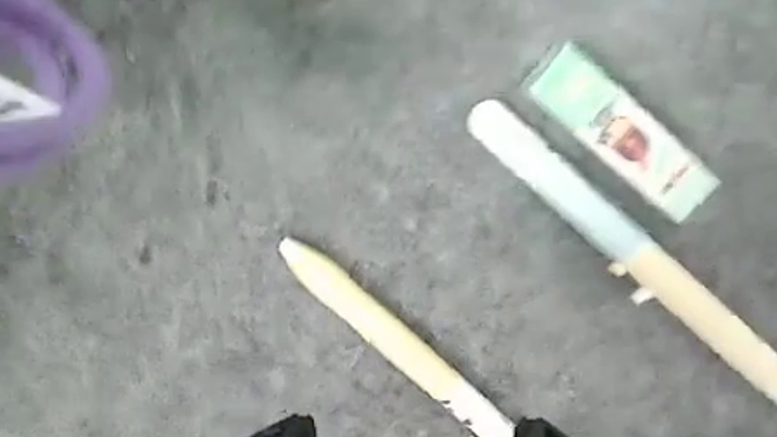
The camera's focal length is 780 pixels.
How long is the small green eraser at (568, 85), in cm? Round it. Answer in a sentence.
The longest visible dimension of the small green eraser at (568, 85) is 6 centimeters.

